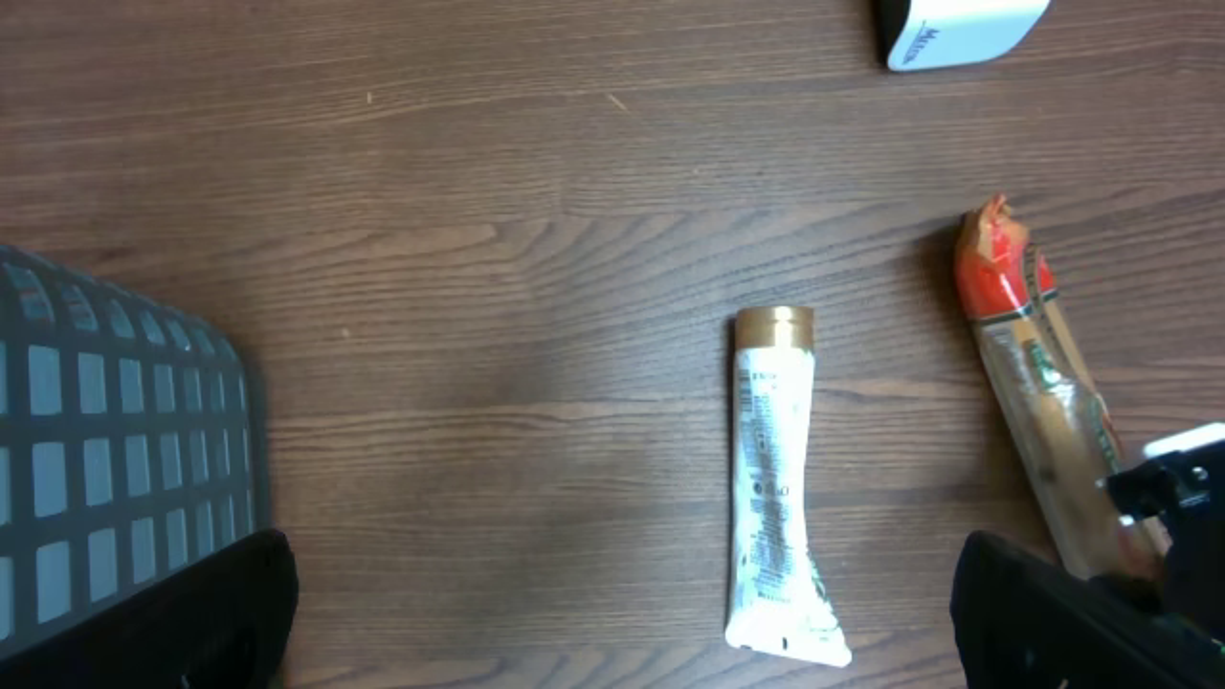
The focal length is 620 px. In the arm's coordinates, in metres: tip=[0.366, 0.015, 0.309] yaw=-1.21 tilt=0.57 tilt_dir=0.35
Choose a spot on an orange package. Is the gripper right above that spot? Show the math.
Orange package: pixel (1047, 395)
Spot straight below the gripper: (609, 451)
Offset right in the picture: about 0.254 m
Offset up in the picture: about 0.039 m
Picture right, in the arm's axes = (cos(yaw), sin(yaw)) = (cos(-1.21), sin(-1.21)) = (0.353, -0.936)
Picture up, in the arm's axes = (-sin(yaw), cos(yaw)) = (0.936, 0.353)
Move = offset right * picture right + offset up * picture up = 0.254 * (0.353, -0.936) + 0.039 * (0.936, 0.353) = (0.126, -0.224) m
New position = tip + move = (0.366, 0.015) + (0.126, -0.224) = (0.492, -0.209) m
Distance to move = sqrt(0.126^2 + (-0.224)^2) = 0.257 m
Lined up (within 0.02 m)? 0.257 >= 0.02, so no
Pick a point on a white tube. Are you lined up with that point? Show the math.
White tube: pixel (779, 613)
Spot straight below the gripper: (609, 451)
Offset right in the picture: about 0.101 m
Offset up in the picture: about -0.090 m
Picture right, in the arm's axes = (cos(yaw), sin(yaw)) = (cos(-1.21), sin(-1.21)) = (0.353, -0.936)
Picture up, in the arm's axes = (-sin(yaw), cos(yaw)) = (0.936, 0.353)
Move = offset right * picture right + offset up * picture up = 0.101 * (0.353, -0.936) + (-0.090) * (0.936, 0.353) = (-0.049, -0.126) m
New position = tip + move = (0.366, 0.015) + (-0.049, -0.126) = (0.317, -0.111) m
Distance to move = sqrt((-0.049)^2 + (-0.126)^2) = 0.135 m
Lined up (within 0.02 m)? 0.135 >= 0.02, so no
